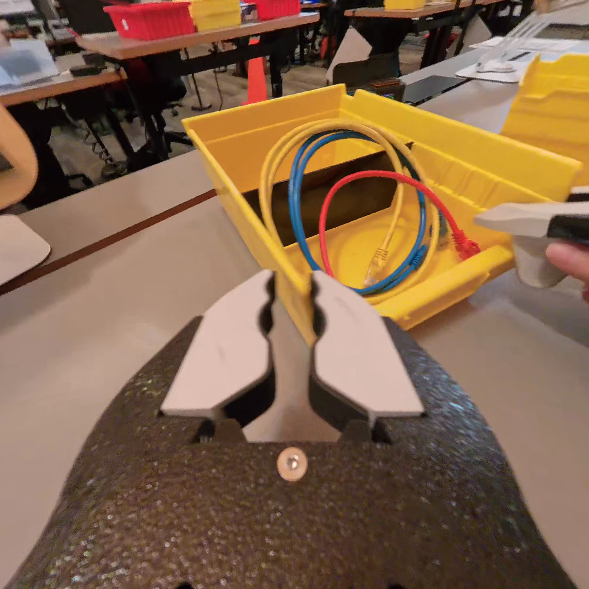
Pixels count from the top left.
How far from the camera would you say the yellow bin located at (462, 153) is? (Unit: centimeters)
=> Its depth is about 22.5 cm.
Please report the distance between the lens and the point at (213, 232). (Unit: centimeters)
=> Maybe 31.3 cm.
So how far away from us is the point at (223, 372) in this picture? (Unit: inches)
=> Estimated at 2.8 in.
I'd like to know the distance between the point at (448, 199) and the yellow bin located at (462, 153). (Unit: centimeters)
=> Around 4.0 cm, point to point.
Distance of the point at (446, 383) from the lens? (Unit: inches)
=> That's 2.7 in.
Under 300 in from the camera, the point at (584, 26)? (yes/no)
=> yes
